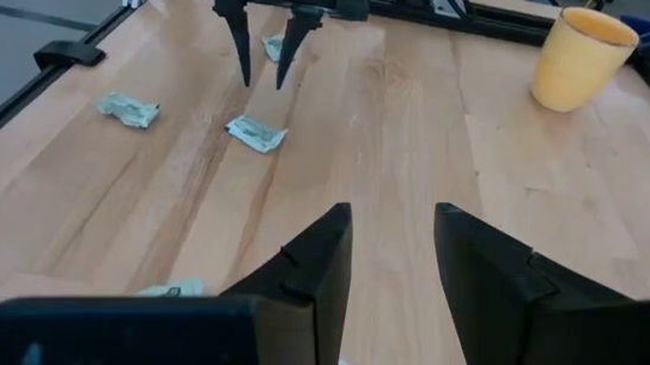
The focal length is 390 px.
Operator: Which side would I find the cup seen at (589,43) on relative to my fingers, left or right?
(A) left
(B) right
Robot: (B)
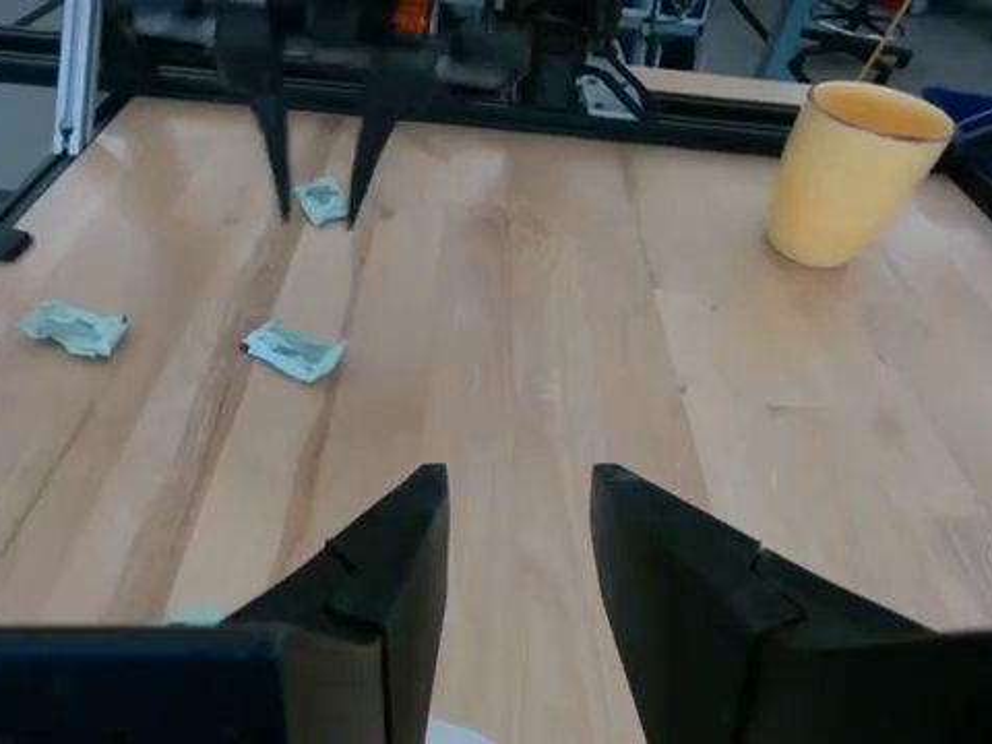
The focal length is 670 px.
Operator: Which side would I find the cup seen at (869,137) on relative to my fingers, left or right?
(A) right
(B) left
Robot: (A)
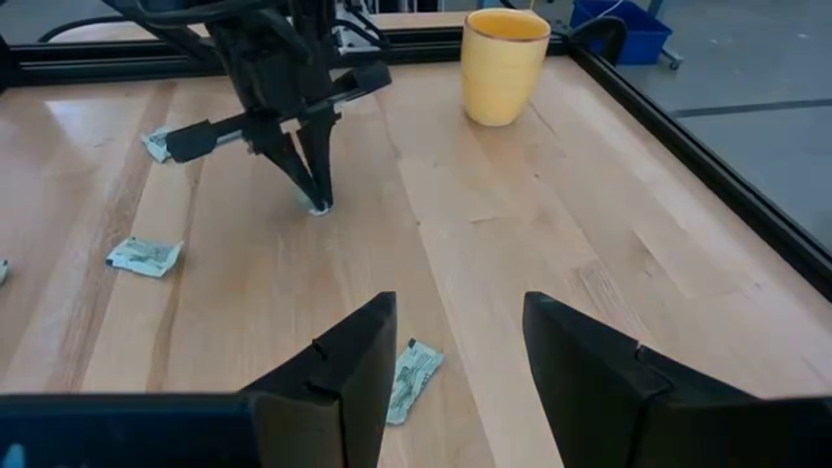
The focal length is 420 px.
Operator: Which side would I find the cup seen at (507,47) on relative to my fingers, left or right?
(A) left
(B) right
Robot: (B)
